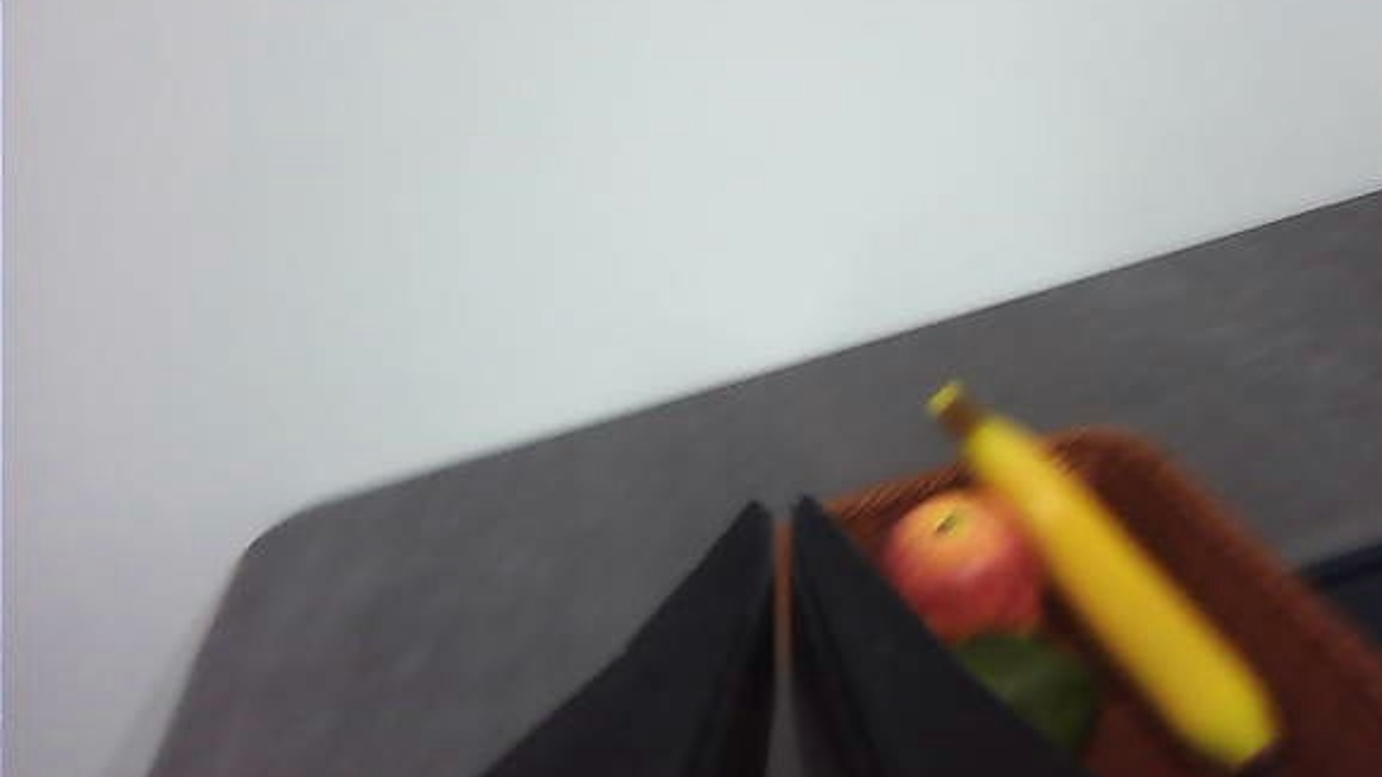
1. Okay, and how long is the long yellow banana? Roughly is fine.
About 186 mm.
